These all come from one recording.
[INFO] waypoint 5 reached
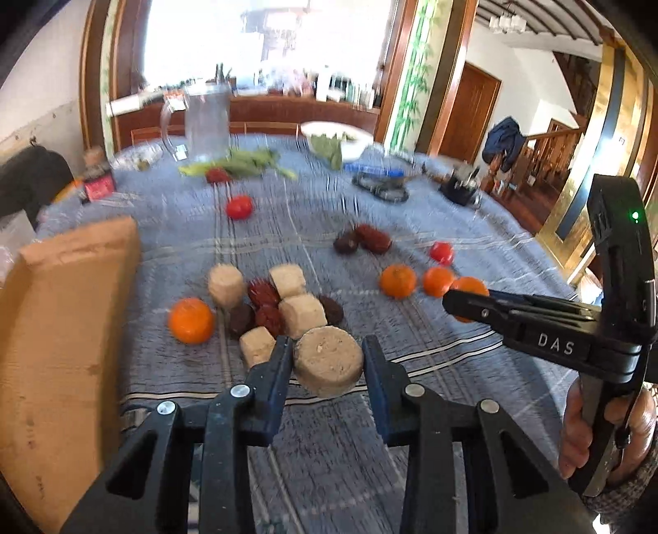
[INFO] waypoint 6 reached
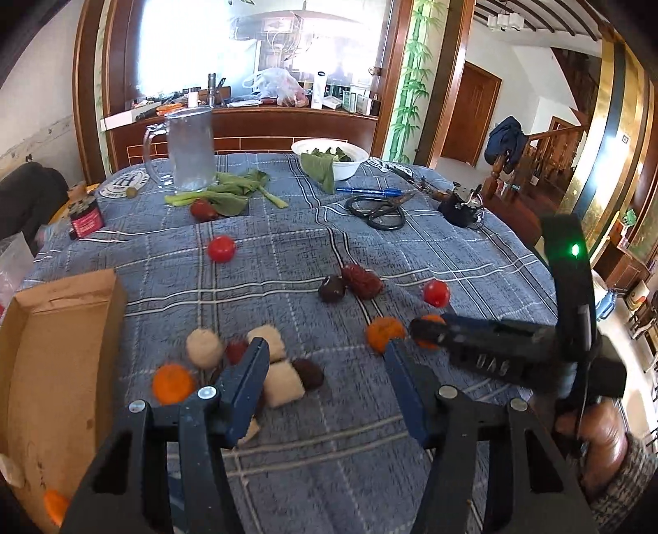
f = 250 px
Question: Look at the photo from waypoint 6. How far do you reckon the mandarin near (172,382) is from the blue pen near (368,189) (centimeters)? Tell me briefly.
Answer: About 39.8 cm apart.

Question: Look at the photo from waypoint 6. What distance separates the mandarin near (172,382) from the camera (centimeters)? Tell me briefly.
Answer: Roughly 13.7 cm.

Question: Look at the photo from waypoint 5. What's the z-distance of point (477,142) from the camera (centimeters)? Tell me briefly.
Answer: It's about 359.6 cm away.

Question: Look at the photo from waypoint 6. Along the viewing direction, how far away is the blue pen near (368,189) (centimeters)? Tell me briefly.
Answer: 41.7 cm or so.

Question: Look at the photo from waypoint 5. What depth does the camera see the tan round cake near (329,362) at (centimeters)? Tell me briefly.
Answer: Roughly 10.3 cm from the viewpoint.

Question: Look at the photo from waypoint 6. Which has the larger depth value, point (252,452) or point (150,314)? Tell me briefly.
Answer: Point (150,314) sits farther back.

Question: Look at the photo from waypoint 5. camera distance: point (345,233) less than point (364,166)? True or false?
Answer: True

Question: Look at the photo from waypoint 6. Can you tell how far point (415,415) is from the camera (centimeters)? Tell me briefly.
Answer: Looks like 6.9 cm.

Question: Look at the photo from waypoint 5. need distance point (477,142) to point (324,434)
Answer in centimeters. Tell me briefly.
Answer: It's about 513.8 cm.

